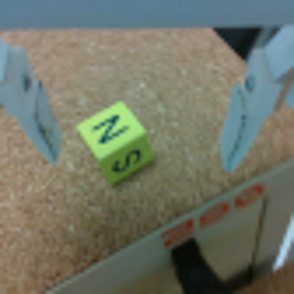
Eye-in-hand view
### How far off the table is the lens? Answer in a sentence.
It's 8.4 inches up.

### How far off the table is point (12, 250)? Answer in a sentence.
Its height is 0.0 inches.

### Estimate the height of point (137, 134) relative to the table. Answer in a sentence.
Its height is 1.3 inches.

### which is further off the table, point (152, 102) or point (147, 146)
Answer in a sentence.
Point (147, 146) is higher.

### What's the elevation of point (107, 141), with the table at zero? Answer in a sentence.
Its height is 1.4 inches.

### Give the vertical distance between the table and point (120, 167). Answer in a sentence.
Its height is 0.6 inches.

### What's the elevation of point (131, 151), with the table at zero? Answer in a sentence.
It's 1.0 inches up.

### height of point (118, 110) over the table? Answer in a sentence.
Its height is 1.4 inches.

